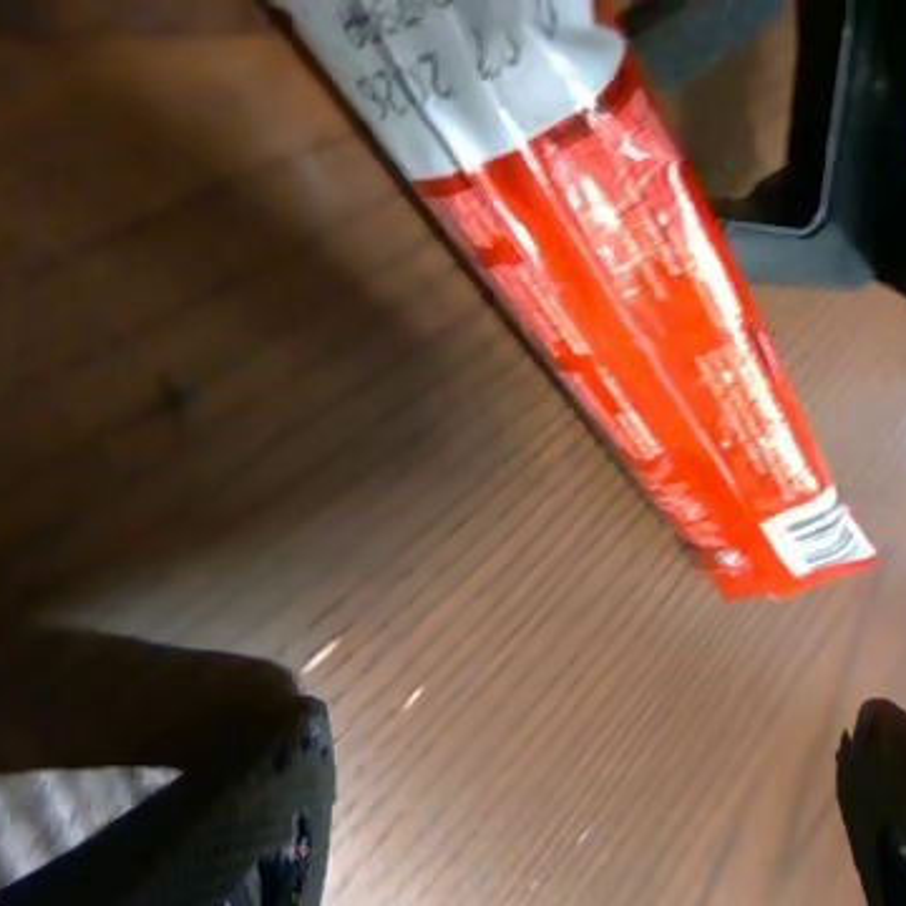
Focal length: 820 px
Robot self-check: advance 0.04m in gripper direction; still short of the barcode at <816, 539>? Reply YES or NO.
YES.

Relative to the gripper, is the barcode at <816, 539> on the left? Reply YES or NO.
NO.

